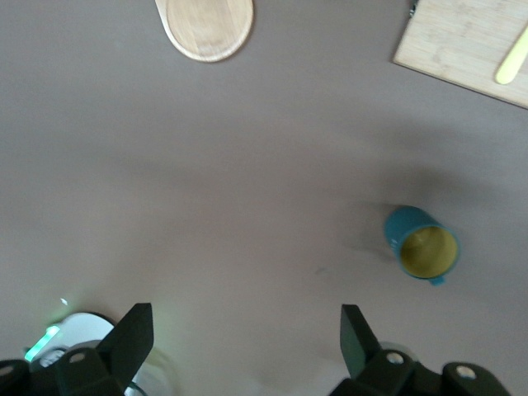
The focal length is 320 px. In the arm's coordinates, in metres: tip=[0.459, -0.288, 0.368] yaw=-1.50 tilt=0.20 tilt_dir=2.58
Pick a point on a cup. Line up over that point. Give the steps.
Cup: pixel (435, 249)
Where the gripper would land: (286, 182)
Offset right in the image ≈ 0.221 m
Offset up in the image ≈ -0.089 m
Image right, in the arm's axes = (cos(yaw), sin(yaw)) = (cos(-1.50), sin(-1.50)) = (0.071, -0.997)
Image up, in the arm's axes = (-sin(yaw), cos(yaw)) = (0.997, 0.071)
Move = offset right × image right + offset up × image up = 0.221 × (0.071, -0.997) + (-0.089) × (0.997, 0.071) = (-0.073, -0.227) m
Target = tip + move = (0.459, -0.288) + (-0.073, -0.227) = (0.386, -0.515) m
Distance to move = √((-0.073)² + (-0.227)²) = 0.238 m
Already lined up (within 0.02 m)? 0.238 ≥ 0.02, so no
